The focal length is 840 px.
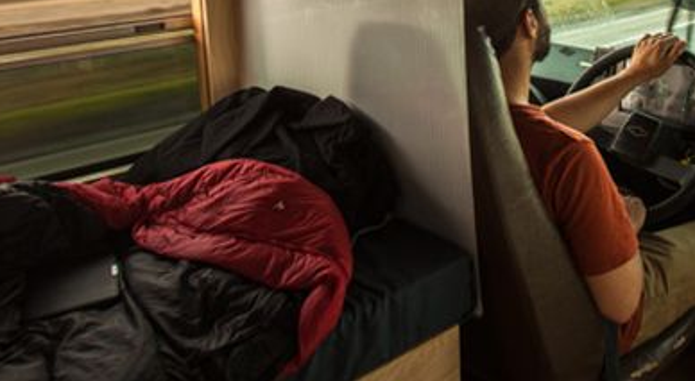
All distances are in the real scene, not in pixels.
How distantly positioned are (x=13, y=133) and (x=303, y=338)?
5.06 feet

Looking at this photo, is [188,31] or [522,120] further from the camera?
[188,31]

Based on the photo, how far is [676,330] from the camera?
2267mm

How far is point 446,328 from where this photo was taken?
196 centimetres

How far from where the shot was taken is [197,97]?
2956 millimetres

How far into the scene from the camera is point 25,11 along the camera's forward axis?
8.72 feet

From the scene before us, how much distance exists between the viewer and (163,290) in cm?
175

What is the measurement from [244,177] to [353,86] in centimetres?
47

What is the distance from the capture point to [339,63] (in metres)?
2.34

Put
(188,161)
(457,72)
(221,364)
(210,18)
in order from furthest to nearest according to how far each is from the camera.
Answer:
1. (210,18)
2. (188,161)
3. (457,72)
4. (221,364)

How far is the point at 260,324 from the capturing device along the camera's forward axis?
63.9 inches

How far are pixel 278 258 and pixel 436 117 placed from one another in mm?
523

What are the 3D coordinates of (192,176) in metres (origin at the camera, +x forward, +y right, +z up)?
(2.11, -0.36, 0.04)

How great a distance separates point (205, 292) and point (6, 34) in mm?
1344

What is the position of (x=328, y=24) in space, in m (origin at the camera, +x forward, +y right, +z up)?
(2.34, -0.05, 0.46)

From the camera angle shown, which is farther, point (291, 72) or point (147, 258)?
point (291, 72)

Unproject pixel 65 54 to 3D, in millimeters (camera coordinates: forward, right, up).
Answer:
(2736, -850, 427)

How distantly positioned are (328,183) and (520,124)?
495mm

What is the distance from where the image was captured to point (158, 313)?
1.69 m

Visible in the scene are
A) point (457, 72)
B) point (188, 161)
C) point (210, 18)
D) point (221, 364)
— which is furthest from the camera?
point (210, 18)

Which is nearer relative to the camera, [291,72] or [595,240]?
[595,240]

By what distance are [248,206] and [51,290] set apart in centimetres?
41

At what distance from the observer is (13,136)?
9.12 feet
